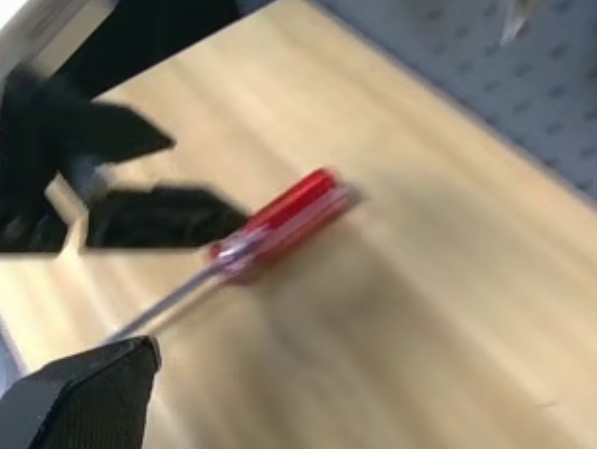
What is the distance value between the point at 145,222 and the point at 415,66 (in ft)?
0.854

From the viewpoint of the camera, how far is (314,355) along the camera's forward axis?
365mm

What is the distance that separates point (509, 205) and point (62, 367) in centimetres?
34.5

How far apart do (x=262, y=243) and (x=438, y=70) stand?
15.6 centimetres

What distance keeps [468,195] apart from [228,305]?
0.468 feet

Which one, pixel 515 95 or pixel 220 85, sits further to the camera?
pixel 220 85

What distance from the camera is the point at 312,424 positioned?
339 mm

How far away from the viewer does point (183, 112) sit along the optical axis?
1.711 feet

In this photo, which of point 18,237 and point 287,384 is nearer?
point 18,237

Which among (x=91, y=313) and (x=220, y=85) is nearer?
(x=91, y=313)

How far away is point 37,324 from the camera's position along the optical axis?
0.418 m

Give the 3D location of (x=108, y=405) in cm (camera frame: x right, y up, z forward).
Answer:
(-2.1, -2.1, 8.6)

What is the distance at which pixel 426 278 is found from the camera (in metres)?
0.382

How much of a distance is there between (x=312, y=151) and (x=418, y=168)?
68mm

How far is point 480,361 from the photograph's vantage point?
343 mm

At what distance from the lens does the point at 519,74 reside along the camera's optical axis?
390 millimetres

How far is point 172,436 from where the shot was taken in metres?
0.352

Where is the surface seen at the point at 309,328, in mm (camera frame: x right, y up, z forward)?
(6, -52, 377)

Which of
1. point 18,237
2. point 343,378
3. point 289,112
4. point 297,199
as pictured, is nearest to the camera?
point 18,237

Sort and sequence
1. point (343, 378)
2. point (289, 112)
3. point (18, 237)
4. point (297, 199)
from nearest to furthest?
1. point (18, 237)
2. point (343, 378)
3. point (297, 199)
4. point (289, 112)

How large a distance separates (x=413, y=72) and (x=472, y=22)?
9.2cm

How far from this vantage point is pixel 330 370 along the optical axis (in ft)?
1.171

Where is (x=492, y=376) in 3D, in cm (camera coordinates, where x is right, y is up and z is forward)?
(8.8, -6.9, 33.7)
